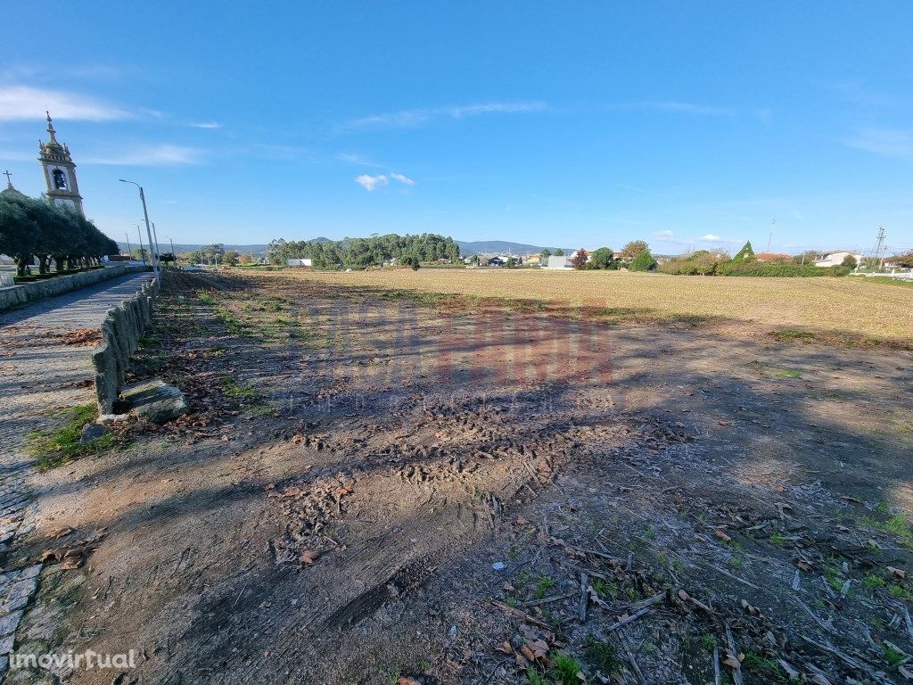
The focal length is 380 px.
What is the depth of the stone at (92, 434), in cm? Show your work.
Endpoints: (80, 438), (107, 429)
Actual size ≈ 35.7 cm
Size in the image = √((107 - 80)² + (438 - 429)²) = 28 px
Depth = focal length · actual size / size in the image = 380 · 35.7 / 28 = 484.5 cm
